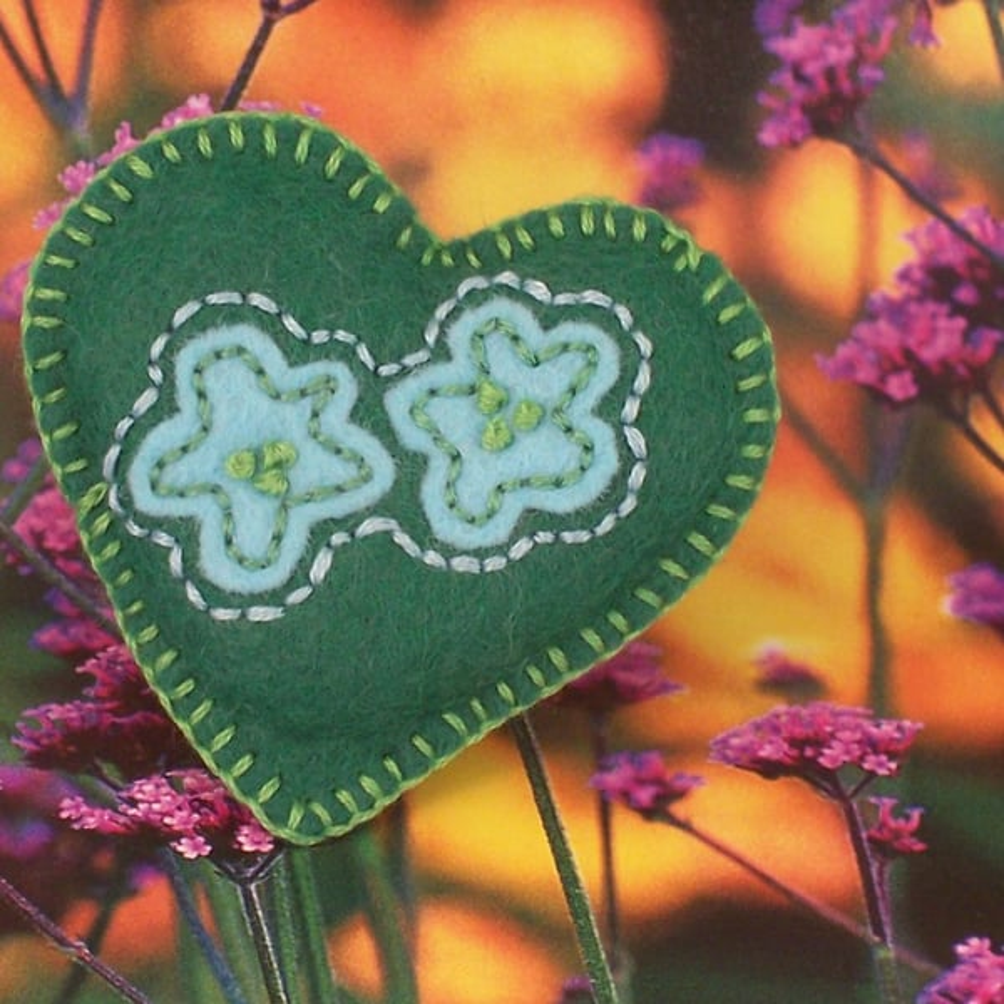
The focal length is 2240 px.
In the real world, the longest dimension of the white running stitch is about 0.06 m.
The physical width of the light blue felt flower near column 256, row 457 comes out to 0.03 m.
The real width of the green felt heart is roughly 0.08 m.
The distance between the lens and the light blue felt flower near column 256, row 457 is 0.26 m.
